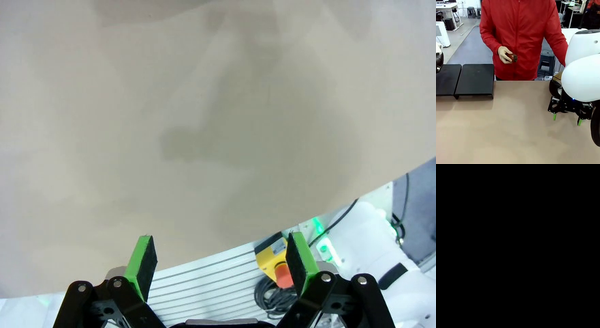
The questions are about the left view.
The additional distance from the camera to point <142, 268>, beyond point <91, 299>, is 22 millimetres.
The additional distance from the camera to point <347, 152>, beyond point <314, 267>, is 183 millimetres.
The additional distance from the camera to point <410, 217>, beyond point <100, 247>, is 959 millimetres.
Measured in 3D, the distance from point <347, 152> to point <91, 299> is 299 millimetres.
